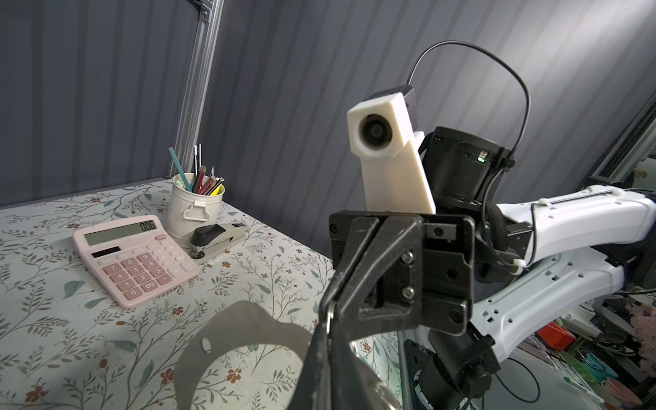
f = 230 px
Pixel column 109, row 202 sits 0.481 metres from the camera.
The photo places pixel column 545, row 146 at a depth of 0.536 metres.
From the camera's viewpoint, the closer of pixel column 572, row 213 and pixel column 545, row 113 is pixel column 572, row 213.
The vector from pixel column 109, row 202 to pixel column 572, row 213 has a length of 0.777 metres.
